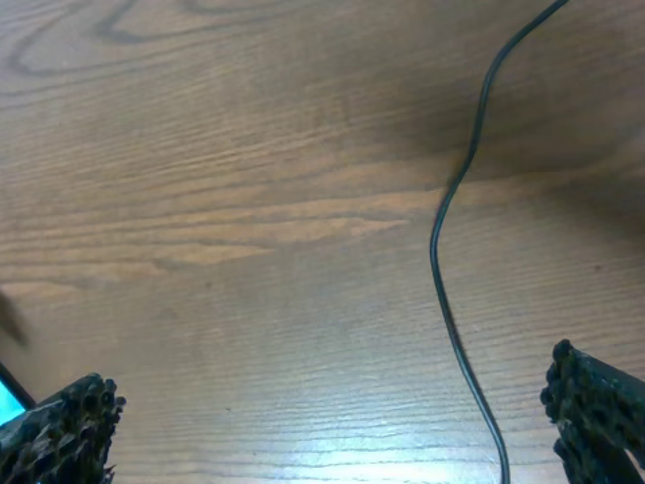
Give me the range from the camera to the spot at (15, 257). 397 mm
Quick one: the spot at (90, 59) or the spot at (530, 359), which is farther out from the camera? the spot at (90, 59)
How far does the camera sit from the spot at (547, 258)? 290 mm
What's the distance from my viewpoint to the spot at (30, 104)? 424 mm
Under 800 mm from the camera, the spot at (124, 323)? yes
